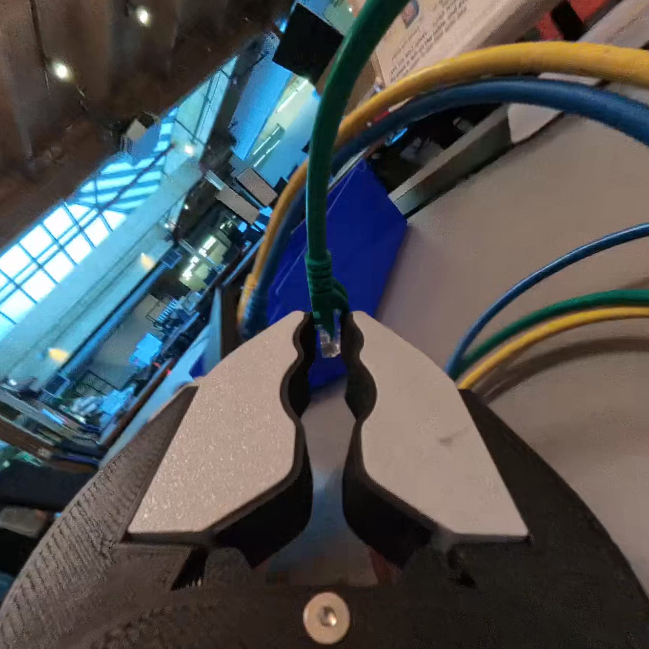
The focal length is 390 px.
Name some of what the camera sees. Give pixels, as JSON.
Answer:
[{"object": "green cord", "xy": [318, 200]}]

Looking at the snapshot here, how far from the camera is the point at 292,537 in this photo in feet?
0.243

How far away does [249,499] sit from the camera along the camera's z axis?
67mm

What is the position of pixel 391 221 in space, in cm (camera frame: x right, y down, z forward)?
(8.6, -12.9, 50.8)

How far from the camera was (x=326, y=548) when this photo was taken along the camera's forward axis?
0.228m

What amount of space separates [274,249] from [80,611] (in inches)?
5.45

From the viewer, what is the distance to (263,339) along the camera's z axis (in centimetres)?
11.1

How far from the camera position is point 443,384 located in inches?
3.73

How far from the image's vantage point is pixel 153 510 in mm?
66

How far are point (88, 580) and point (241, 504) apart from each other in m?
0.024

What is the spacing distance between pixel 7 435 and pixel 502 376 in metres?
5.647

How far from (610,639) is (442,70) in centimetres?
12.1

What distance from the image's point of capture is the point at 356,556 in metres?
0.204

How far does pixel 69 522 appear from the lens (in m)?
0.064

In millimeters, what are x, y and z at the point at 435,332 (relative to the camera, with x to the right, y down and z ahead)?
(84, 7, 296)
